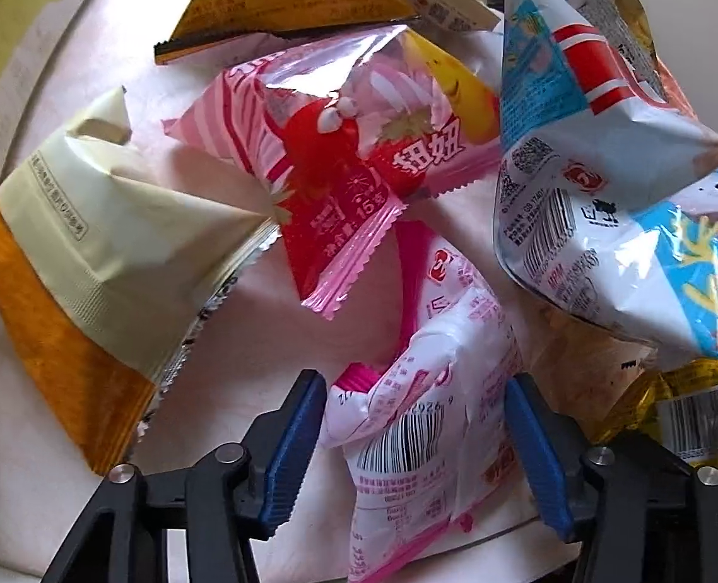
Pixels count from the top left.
Prompt: Compute the depth of the pink strawberry packet at pixel (348,161) in camera coordinates. (in centimeters) Round it.
Response: 11

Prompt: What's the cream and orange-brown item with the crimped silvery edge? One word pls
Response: Packet

Prompt: From the camera's point of view, is point (378,63) more than 13cm away? Answer yes or no.
Response: no

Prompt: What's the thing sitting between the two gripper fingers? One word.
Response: Packet

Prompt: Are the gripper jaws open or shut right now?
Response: Open

Prompt: Find the depth of point (120,288). (in centimeters) Round it.
Response: 10

Prompt: Of point (341,164) and point (566,392), which has the smaller depth?
Response: point (341,164)

